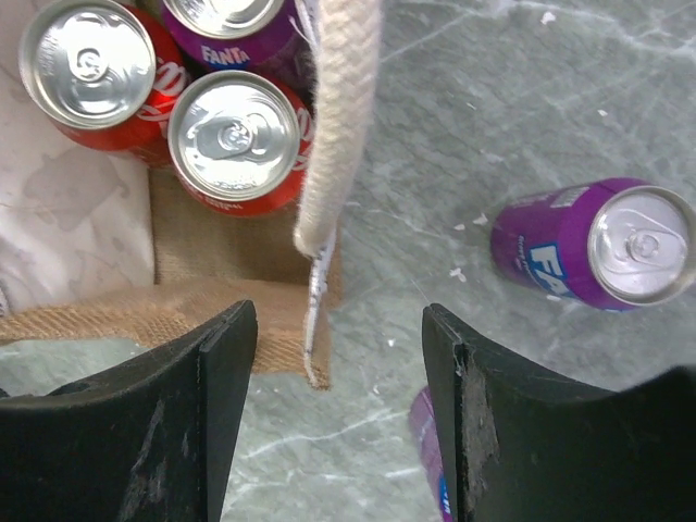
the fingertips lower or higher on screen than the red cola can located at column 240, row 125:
lower
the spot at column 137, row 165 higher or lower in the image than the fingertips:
higher
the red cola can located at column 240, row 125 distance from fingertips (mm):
89
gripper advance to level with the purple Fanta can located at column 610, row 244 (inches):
2
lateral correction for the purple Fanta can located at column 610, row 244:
right
